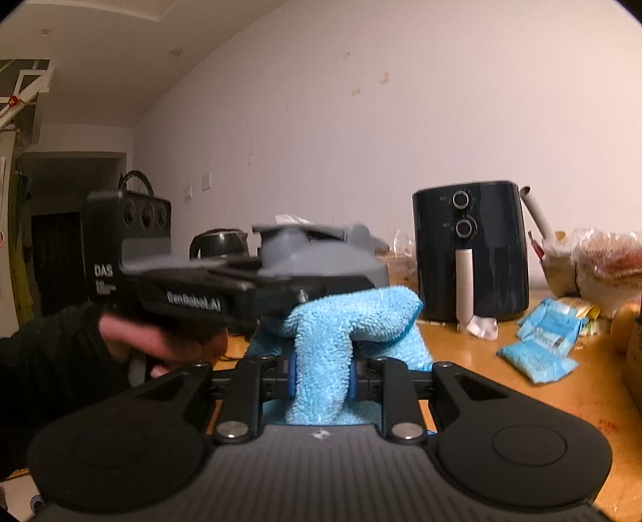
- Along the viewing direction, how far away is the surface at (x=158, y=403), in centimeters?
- about 6.1 centimeters
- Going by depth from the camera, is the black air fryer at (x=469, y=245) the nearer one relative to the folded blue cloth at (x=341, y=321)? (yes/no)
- no
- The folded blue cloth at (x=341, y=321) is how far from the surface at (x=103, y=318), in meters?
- about 0.178 meters
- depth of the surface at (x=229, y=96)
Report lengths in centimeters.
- about 152.0 centimeters
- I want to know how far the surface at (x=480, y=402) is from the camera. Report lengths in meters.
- about 0.062 meters
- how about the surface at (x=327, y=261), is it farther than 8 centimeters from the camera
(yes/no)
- yes
